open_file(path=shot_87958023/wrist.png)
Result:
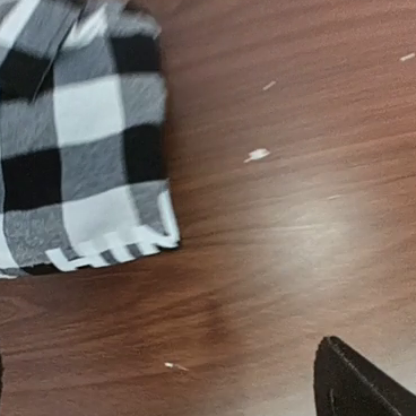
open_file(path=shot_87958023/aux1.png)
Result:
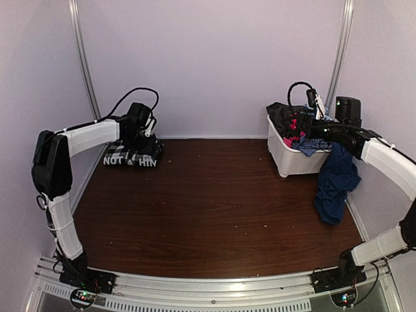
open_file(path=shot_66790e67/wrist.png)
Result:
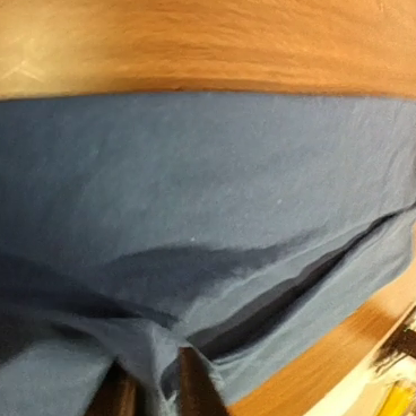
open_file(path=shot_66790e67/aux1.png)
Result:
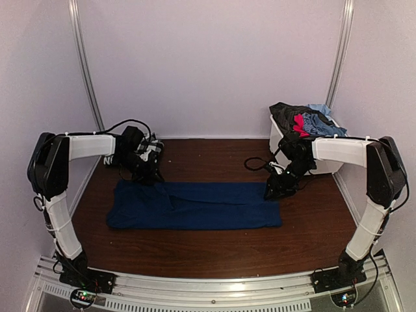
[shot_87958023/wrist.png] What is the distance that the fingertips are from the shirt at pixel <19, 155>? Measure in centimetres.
15.2 centimeters
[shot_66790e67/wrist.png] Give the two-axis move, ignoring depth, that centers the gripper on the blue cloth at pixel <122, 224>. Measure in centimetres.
left: 1.4 centimeters, up: 0.3 centimeters
